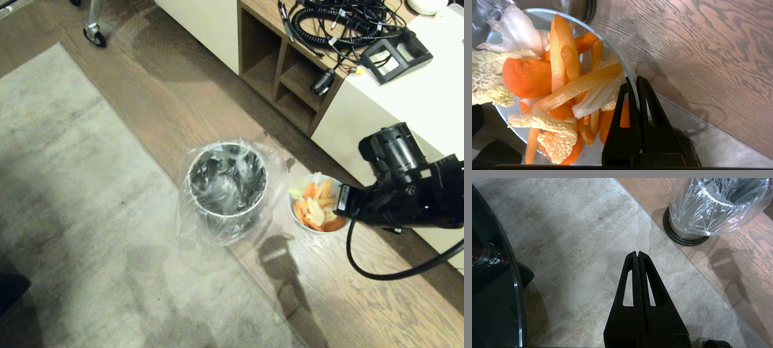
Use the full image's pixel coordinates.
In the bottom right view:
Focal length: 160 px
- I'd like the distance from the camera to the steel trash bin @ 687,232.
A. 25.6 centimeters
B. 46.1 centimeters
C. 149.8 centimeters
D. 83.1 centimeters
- B
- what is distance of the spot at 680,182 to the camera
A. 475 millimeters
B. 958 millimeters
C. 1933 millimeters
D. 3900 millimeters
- A
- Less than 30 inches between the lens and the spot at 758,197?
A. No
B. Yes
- B
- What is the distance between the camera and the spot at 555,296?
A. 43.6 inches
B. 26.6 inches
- B
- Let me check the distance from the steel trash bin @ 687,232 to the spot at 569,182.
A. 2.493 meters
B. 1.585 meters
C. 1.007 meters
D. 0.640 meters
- D
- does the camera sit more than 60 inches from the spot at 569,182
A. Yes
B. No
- B
